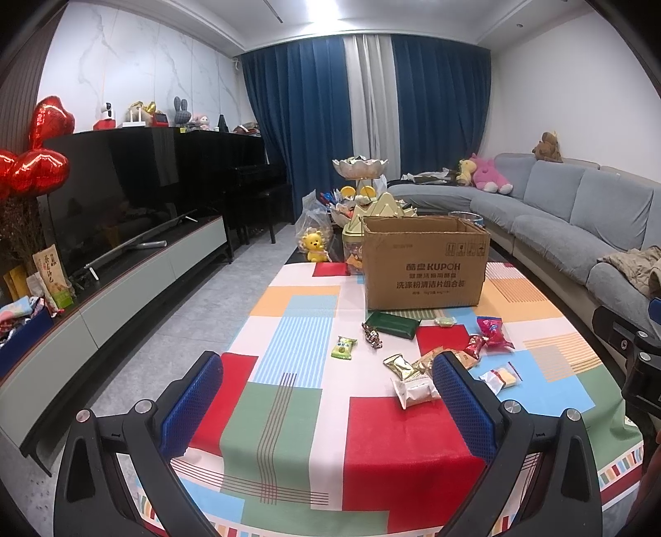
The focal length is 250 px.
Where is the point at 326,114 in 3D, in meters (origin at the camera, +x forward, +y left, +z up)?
(2.415, 0.017, 1.870)

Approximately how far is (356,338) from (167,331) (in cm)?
118.0

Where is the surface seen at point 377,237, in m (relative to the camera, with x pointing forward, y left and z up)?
(0.407, -0.081, 0.070)

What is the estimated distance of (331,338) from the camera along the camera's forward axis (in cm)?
41.7

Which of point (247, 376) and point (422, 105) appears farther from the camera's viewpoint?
point (422, 105)

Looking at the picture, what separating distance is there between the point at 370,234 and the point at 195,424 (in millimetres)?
378

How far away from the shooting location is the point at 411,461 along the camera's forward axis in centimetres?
21.0

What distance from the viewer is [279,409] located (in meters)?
0.290

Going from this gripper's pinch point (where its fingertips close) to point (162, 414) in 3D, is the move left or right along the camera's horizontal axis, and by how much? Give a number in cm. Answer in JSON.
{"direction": "left", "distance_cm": 5.2}

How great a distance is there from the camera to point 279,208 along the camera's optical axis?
2.556 meters

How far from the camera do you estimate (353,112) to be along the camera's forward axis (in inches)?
93.72

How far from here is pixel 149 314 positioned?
1077 mm

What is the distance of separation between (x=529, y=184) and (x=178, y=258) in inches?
110.82

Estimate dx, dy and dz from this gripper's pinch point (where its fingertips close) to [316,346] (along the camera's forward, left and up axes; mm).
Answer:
(271, 18, -71)

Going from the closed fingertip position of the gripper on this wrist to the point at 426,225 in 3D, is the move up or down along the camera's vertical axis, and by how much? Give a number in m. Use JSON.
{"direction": "up", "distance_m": 0.158}

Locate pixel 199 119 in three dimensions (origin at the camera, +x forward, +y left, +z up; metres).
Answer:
(1.720, 1.148, 1.445)

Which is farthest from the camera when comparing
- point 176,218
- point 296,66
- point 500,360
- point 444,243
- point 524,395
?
point 296,66

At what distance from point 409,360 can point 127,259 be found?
1.435m

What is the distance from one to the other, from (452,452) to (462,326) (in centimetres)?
25.0

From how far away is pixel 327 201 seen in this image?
117.9 cm

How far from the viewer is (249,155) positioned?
244.6 cm

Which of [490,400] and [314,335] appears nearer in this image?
[490,400]

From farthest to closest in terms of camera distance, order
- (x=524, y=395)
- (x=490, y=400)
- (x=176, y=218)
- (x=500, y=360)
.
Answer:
(x=176, y=218), (x=500, y=360), (x=524, y=395), (x=490, y=400)

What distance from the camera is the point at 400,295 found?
17.71 inches

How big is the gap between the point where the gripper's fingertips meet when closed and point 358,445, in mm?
186

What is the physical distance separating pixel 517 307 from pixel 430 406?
1.095 feet

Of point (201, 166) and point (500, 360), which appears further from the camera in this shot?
point (201, 166)
